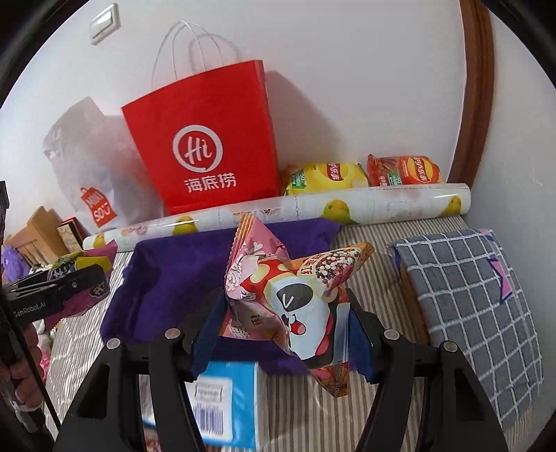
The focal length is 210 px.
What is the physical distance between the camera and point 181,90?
22.3 cm

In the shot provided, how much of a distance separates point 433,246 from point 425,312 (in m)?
0.11

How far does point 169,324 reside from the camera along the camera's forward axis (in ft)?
0.84

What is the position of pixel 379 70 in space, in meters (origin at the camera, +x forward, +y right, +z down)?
(0.288, 0.188, -0.321)

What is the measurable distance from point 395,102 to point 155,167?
482mm

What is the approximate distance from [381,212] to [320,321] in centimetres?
29.2

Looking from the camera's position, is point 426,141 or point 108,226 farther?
point 426,141

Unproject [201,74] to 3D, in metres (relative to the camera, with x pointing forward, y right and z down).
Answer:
(0.211, -0.110, -0.217)

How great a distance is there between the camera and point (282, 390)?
0.19 meters

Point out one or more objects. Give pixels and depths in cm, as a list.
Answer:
- red chip packet (404, 170): 37.4 cm
- printed roll (382, 202): 31.3 cm
- blue box (226, 400): 14.1 cm
- pink panda snack bag (295, 296): 7.9 cm
- yellow chip packet (326, 174): 38.2 cm

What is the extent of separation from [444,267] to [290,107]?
38.0cm

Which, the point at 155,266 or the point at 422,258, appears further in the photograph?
the point at 155,266

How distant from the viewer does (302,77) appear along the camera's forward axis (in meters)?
0.31

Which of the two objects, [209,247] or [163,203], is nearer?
[209,247]

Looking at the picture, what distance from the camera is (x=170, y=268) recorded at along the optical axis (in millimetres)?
329

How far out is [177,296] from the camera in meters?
0.29

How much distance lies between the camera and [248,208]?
324mm

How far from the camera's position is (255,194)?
1.176ft
